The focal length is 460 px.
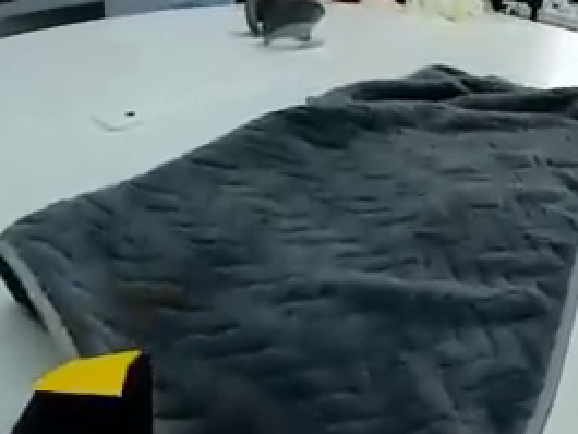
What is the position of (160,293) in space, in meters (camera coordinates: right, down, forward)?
(-0.062, 0.036, 0.210)

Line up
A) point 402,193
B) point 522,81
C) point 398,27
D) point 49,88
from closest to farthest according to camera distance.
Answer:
point 402,193
point 49,88
point 522,81
point 398,27

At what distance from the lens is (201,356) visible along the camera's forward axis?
0.596 ft

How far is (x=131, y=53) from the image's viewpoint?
0.647 meters

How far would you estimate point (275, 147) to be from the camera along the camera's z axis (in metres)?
0.338

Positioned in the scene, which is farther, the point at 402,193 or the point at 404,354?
the point at 402,193

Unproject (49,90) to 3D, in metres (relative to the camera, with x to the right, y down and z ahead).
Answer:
(-0.297, -0.134, 0.486)

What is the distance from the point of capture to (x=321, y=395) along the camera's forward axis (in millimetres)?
170

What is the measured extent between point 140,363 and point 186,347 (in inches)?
2.90

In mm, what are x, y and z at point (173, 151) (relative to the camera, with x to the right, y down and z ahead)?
(-96, -50, 366)

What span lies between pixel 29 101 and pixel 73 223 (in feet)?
1.064

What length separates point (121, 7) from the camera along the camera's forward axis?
1.190 meters

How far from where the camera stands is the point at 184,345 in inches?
7.32

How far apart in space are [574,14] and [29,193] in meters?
3.682

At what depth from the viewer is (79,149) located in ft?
1.183

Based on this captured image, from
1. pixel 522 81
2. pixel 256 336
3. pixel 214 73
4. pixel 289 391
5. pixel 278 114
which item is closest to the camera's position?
pixel 289 391

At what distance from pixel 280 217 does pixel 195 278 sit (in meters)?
0.074

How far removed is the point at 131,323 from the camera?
19.3 cm

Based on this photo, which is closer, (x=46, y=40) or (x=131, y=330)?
(x=131, y=330)

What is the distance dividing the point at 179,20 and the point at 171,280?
819 mm

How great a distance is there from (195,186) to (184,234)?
0.156 feet

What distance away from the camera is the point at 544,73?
0.720m

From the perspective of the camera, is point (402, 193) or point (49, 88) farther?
point (49, 88)
